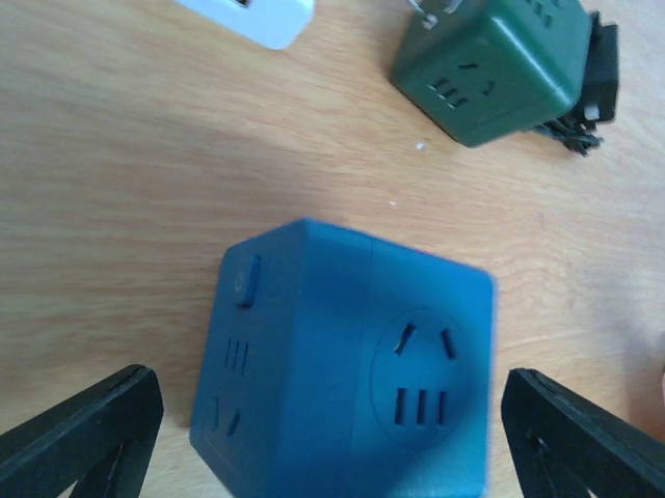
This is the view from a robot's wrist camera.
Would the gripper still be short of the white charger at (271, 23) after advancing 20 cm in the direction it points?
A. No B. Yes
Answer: A. No
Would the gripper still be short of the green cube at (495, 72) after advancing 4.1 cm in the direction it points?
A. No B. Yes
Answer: B. Yes
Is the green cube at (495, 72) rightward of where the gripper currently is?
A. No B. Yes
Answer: B. Yes
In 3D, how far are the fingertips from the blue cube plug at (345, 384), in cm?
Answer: 2.1 cm
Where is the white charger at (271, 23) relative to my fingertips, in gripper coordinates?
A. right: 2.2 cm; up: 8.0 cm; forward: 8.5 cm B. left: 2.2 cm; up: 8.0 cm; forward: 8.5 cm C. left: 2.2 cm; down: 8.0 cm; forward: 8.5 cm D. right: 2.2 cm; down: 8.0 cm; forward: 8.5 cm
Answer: B. left: 2.2 cm; up: 8.0 cm; forward: 8.5 cm
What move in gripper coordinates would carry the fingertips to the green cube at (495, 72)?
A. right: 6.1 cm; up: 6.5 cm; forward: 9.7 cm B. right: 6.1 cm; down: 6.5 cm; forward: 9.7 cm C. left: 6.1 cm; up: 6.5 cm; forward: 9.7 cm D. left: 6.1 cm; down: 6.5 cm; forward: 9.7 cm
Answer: A. right: 6.1 cm; up: 6.5 cm; forward: 9.7 cm
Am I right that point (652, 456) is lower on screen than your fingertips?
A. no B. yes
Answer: B. yes
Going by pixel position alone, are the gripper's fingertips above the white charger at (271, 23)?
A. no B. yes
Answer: A. no
